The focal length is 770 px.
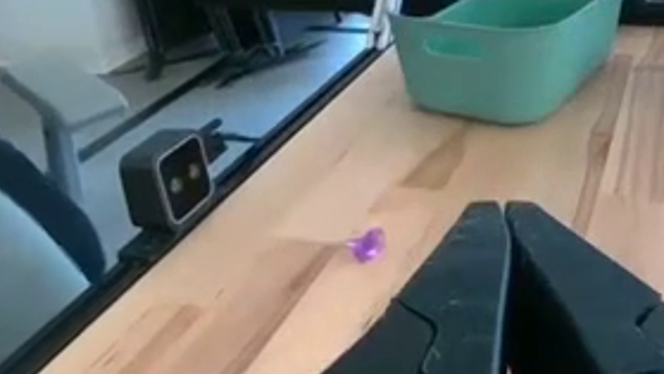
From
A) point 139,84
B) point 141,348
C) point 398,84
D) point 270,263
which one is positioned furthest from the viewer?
point 139,84

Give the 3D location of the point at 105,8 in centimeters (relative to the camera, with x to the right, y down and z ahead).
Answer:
(-86.0, -69.3, 306.1)

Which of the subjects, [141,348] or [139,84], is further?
[139,84]

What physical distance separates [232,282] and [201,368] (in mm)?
65

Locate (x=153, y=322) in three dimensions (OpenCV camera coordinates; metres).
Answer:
(-0.086, 0.066, 0.409)

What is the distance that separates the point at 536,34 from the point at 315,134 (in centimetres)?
17.7

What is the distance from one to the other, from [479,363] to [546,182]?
0.434m

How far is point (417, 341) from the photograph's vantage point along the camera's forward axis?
0.222 feet

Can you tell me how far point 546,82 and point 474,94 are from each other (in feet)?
0.173

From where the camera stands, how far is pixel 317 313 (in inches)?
15.69

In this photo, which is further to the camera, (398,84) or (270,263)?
(398,84)

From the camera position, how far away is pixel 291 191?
508 millimetres

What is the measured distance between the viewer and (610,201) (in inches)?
17.75

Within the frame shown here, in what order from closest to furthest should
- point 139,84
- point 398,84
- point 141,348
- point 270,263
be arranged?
point 141,348 < point 270,263 < point 398,84 < point 139,84

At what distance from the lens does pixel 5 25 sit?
3.167 meters

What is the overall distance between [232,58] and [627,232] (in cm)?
268.7

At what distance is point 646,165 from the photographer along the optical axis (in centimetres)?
48.2

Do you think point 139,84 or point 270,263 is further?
point 139,84

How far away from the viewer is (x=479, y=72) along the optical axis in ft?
1.773

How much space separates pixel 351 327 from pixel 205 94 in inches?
96.26

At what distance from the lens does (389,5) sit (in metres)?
0.737

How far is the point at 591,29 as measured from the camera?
1.789 feet

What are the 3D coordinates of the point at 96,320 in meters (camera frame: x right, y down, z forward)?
(-0.117, 0.066, 0.419)
